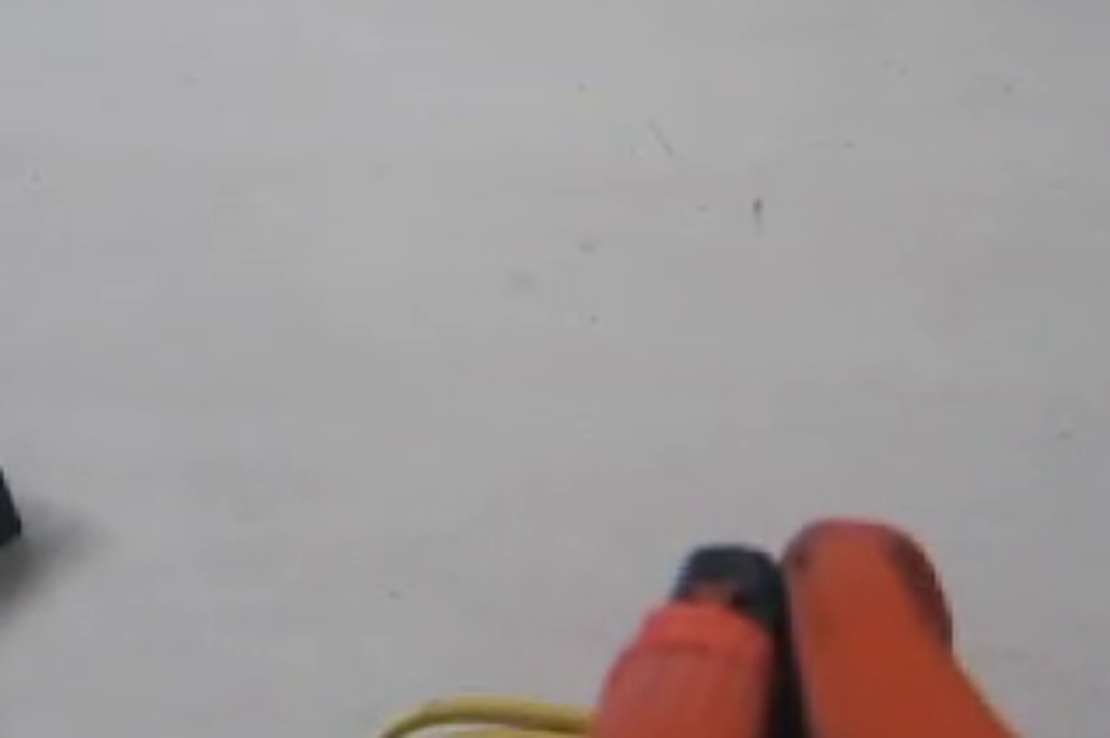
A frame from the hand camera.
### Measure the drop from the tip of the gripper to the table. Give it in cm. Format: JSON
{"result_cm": 22.4}

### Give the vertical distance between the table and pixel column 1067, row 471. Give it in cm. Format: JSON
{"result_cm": 0.0}

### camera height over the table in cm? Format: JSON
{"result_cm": 31.9}

